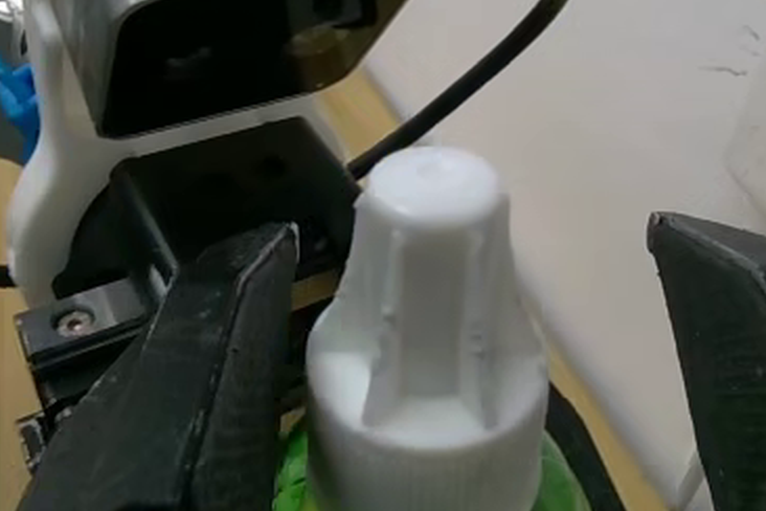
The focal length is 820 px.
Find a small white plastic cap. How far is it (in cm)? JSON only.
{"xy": [423, 352], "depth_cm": 8.3}
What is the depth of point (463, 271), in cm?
8.0
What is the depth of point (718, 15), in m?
0.313
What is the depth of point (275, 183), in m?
0.142
